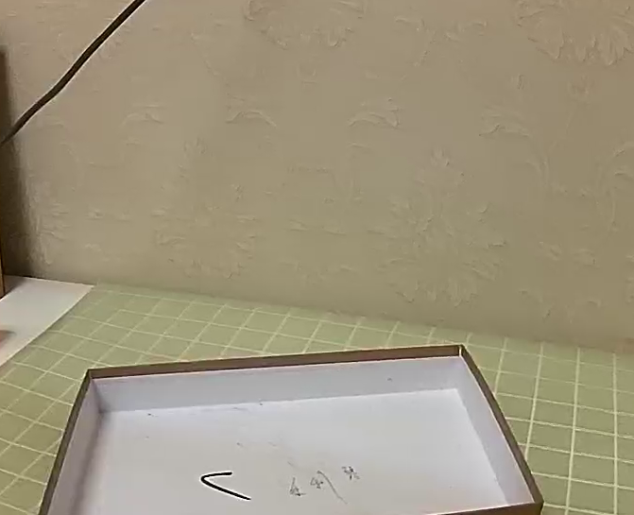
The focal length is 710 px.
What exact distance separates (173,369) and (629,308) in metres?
0.454

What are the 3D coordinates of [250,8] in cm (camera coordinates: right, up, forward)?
(-6.5, 25.7, 68.8)

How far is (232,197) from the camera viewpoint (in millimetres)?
771

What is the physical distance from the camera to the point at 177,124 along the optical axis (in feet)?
2.497

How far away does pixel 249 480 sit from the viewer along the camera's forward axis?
1.656ft

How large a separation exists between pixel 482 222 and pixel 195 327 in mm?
316

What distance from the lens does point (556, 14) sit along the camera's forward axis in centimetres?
59.6

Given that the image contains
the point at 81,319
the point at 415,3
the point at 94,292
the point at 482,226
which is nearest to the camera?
the point at 415,3

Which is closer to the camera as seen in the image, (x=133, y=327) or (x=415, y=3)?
(x=415, y=3)

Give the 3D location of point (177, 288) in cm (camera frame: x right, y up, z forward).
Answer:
(-16.9, -3.6, 83.8)

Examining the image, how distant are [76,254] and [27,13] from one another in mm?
316

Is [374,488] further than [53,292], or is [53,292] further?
[53,292]

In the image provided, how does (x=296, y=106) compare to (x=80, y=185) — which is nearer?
(x=296, y=106)

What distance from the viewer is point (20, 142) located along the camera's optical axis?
83.7 cm

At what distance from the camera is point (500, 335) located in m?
0.722

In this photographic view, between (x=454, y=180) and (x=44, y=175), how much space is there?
50.2 cm

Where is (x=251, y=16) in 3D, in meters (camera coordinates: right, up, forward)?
(-0.064, 0.249, 0.690)

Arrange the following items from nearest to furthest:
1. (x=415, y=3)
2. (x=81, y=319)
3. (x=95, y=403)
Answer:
(x=95, y=403), (x=415, y=3), (x=81, y=319)

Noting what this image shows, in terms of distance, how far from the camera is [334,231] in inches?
29.45

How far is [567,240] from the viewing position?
669mm

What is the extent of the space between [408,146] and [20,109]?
19.13 inches

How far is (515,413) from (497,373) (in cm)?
6.5

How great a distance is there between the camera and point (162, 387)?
587 mm
